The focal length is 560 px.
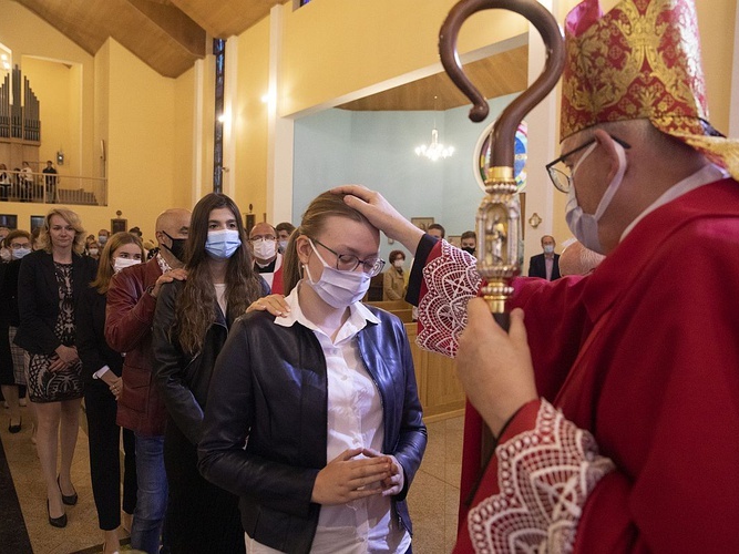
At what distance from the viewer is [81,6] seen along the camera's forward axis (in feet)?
49.7

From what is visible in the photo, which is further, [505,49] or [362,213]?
[505,49]

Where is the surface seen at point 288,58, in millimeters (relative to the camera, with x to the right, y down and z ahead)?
(-1591, -4295, 11037)

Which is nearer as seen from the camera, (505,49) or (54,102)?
(505,49)

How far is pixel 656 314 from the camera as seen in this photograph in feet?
2.37

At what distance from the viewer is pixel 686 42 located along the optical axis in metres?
0.90

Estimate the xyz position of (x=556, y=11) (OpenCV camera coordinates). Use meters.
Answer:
(2.05, -2.91, 6.22)

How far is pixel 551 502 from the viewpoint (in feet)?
2.38

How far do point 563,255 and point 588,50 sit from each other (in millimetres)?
1419

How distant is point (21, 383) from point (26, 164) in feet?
54.1

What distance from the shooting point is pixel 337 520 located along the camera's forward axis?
4.89ft

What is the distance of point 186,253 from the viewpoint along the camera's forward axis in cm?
254

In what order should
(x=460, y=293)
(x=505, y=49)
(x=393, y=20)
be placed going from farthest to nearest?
(x=393, y=20)
(x=505, y=49)
(x=460, y=293)

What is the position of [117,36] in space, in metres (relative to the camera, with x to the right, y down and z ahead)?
(-7.04, -6.74, 15.64)

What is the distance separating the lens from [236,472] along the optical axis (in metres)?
1.45

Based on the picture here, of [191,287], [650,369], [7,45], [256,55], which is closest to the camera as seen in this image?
[650,369]

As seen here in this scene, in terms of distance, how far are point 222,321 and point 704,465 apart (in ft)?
6.74

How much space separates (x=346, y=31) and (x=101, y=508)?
8481mm

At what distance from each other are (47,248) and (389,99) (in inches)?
412

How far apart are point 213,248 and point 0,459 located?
3.15 m

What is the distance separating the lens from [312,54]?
10.3 metres

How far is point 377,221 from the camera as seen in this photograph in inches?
58.9
